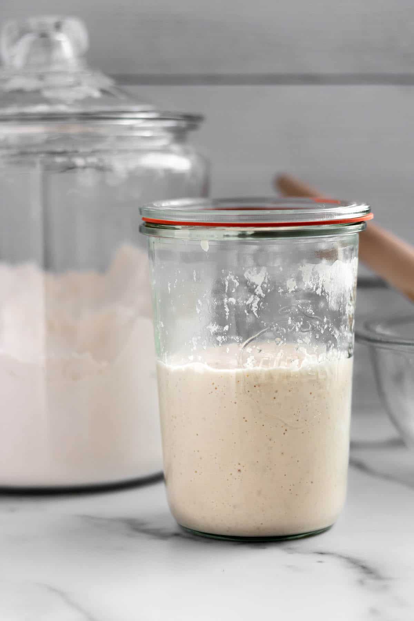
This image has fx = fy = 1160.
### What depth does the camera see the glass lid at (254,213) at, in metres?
0.526 metres

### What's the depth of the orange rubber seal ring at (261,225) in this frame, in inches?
20.5 inches

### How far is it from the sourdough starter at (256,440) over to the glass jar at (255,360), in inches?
1.5 inches

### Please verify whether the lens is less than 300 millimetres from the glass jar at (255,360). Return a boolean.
False

